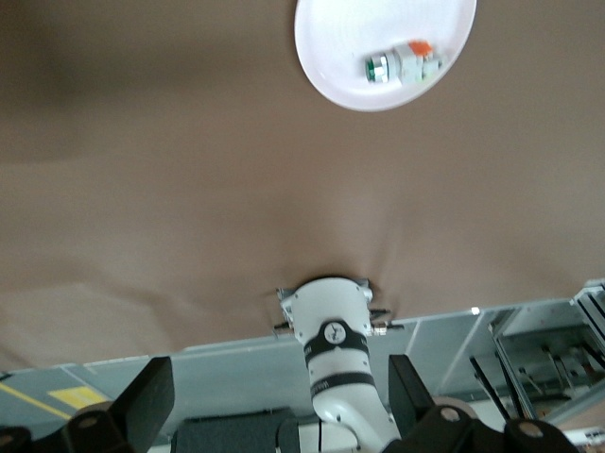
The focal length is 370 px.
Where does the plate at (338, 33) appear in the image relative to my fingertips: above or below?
above

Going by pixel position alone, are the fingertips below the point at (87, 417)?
no

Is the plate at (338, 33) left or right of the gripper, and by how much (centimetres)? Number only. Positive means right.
4.9

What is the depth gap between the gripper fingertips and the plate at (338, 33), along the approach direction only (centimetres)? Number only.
24.9

